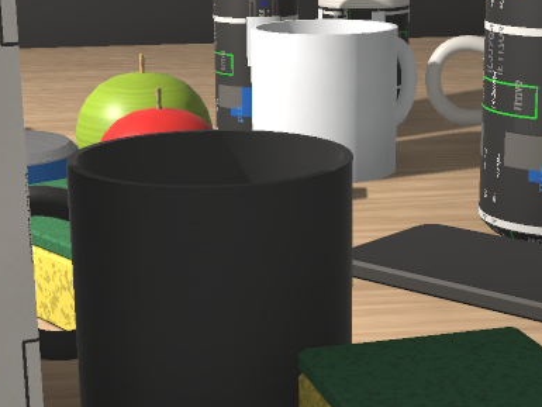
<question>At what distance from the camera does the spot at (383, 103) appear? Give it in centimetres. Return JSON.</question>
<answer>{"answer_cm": 73.6}</answer>
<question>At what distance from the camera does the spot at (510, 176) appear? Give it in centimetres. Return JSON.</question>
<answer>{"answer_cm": 59.9}</answer>
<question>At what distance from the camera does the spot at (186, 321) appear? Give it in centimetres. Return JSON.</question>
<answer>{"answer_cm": 37.0}</answer>
